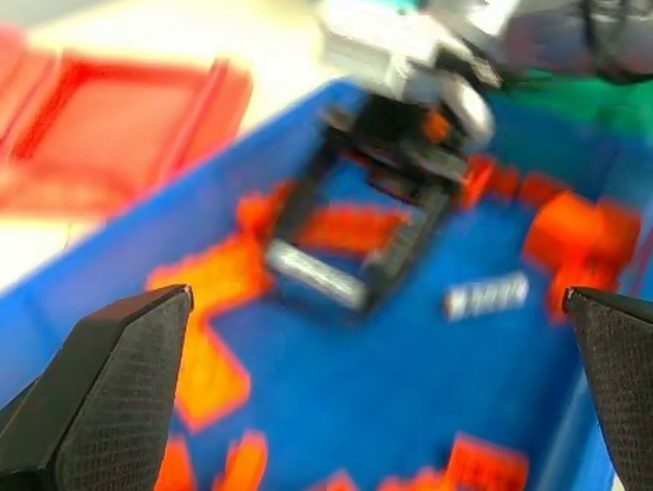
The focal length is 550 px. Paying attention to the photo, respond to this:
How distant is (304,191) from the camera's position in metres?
0.283

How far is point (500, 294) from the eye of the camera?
0.956ft

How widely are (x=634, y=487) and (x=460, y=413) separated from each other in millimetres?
175

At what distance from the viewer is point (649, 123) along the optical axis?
1.106ft

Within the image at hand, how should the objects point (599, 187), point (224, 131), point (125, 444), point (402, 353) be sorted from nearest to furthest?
point (125, 444)
point (402, 353)
point (599, 187)
point (224, 131)

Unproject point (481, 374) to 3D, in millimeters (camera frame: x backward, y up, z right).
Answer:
(-266, -64, 76)

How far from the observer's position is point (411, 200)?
10.85 inches

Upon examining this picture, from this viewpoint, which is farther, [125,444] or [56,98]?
[56,98]

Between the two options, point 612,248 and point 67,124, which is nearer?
point 612,248

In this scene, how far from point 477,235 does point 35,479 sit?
0.316m

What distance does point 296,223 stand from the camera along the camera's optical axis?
28.1 centimetres

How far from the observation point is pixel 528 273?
319 millimetres

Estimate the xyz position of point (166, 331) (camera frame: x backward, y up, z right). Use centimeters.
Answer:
(-8.9, -1.4, -2.6)

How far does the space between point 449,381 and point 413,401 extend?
0.022 meters

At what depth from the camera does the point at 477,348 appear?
0.910ft

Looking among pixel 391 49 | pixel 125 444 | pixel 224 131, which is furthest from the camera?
pixel 224 131

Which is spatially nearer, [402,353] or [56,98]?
[402,353]

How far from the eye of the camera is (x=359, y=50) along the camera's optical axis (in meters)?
0.211

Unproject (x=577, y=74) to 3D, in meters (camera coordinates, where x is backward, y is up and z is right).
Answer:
(-0.269, 0.084, 0.123)

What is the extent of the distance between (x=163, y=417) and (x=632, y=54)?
262 millimetres

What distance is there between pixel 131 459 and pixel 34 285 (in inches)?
7.23

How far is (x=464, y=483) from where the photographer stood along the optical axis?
0.217m

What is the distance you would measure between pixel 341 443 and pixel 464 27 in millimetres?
190
